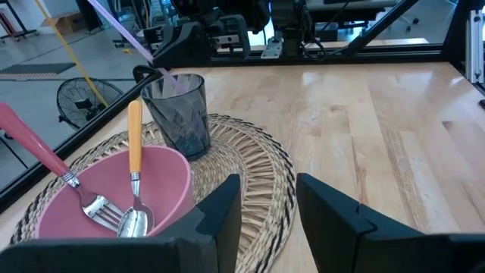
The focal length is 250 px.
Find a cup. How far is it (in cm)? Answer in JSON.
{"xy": [177, 106], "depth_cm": 32.4}
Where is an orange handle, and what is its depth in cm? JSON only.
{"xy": [135, 105], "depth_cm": 31.4}
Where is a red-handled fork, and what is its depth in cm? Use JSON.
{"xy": [100, 208], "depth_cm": 28.4}
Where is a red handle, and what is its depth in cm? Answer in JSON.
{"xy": [12, 124], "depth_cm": 24.3}
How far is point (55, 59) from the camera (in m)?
4.127
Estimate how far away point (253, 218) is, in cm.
29.1
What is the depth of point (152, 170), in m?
0.307
